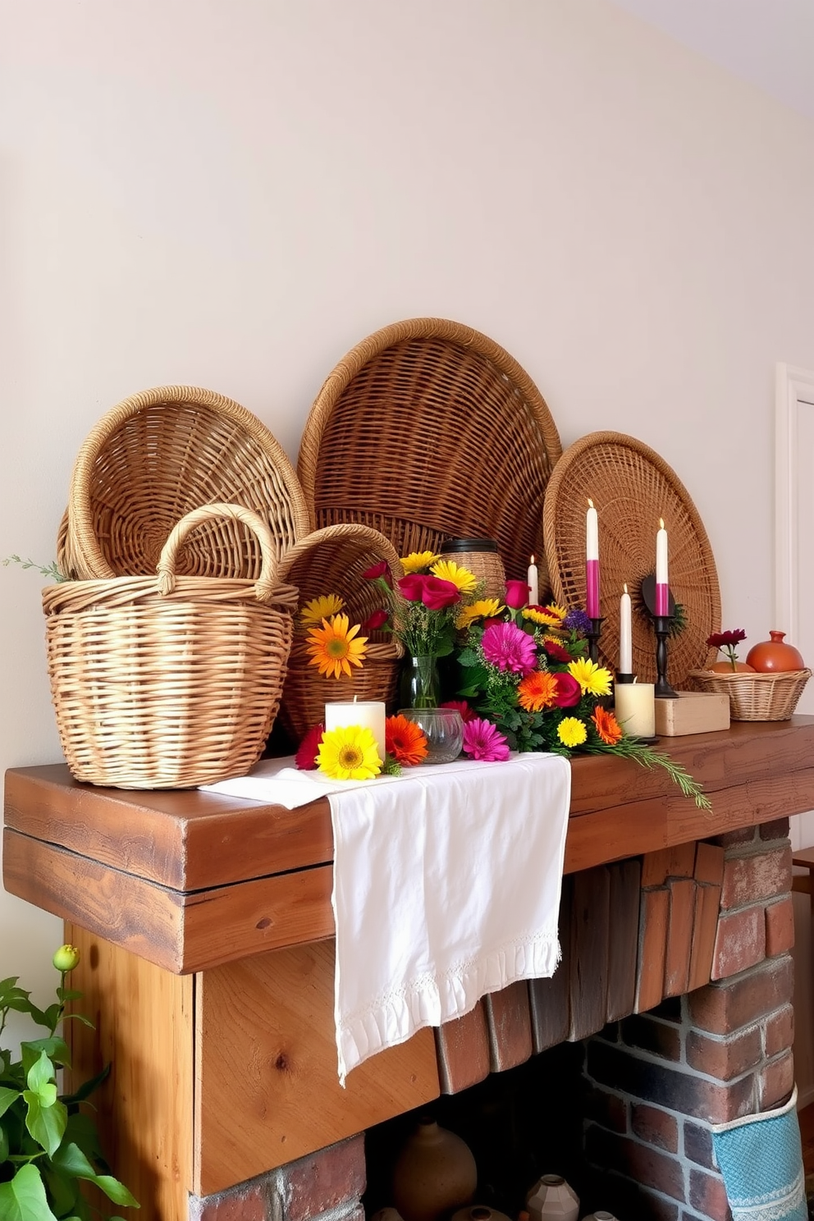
the white cloth runner camera depth ... 1.66 metres.
estimated depth of the small wicker basket near (170, 668) ... 1.59 metres.
nearest pick (the flower bouquet near (548, 688), the fan-shaped woven wicker tray near (432, 442)) ... The flower bouquet.
the rosemary sprig near (666, 765) distance from lens ... 1.93 metres.
shallower of the pink and white taper candle near (592, 563) and pixel (196, 784) ... Pixel (196, 784).
pixel (463, 179)-pixel (45, 444) closer to camera ... Pixel (45, 444).
the flower bouquet near (548, 688) ↔ the small wicker basket near (170, 668) distance ... 0.55 metres.
